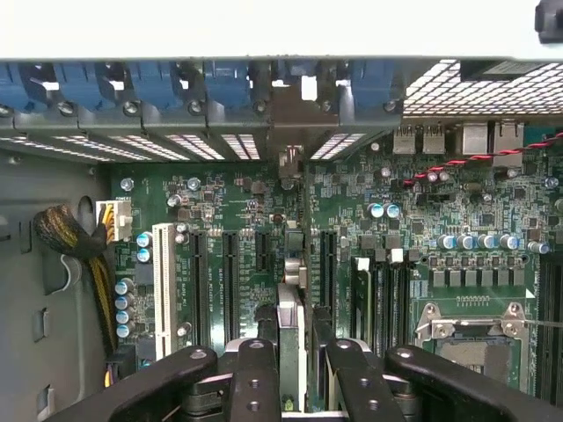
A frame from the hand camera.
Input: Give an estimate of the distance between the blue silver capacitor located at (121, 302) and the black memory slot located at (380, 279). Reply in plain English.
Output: Straight-line distance, the blue silver capacitor located at (121, 302) to the black memory slot located at (380, 279): 16.2cm.
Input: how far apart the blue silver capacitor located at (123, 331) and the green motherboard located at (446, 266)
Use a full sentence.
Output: The green motherboard located at (446, 266) lies at a distance from the blue silver capacitor located at (123, 331) of about 20.8cm.
